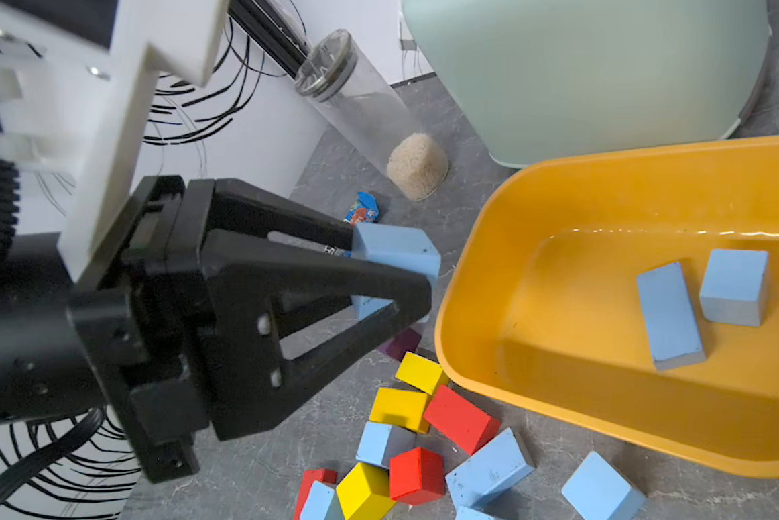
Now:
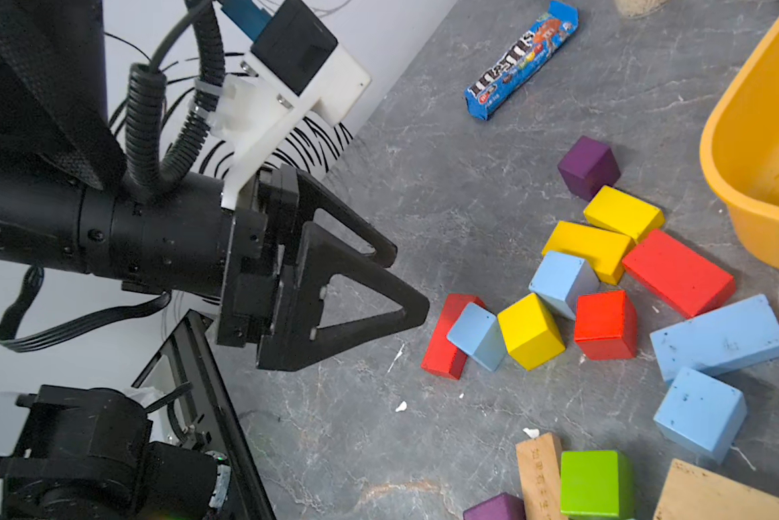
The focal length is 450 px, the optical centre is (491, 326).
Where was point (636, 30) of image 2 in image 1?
[420, 210]
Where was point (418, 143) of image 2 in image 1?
hidden
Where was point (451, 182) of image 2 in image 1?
hidden
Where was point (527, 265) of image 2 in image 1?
[364, 428]
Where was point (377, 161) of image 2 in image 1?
hidden
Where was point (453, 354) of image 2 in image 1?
out of view
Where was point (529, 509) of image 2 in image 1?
out of view
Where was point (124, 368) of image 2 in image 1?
out of view
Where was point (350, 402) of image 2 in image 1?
out of view
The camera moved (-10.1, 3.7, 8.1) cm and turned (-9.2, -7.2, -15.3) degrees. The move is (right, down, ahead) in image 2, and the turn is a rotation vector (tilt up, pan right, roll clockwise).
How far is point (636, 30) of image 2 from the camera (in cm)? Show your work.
In image 1: (420, 210)
Lens distortion: small, but non-square pixels can throw off triangulation
Depth ≈ 39.6 cm
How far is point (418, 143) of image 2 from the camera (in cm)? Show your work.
In image 1: hidden, so can't triangulate
Depth ≈ 50.8 cm
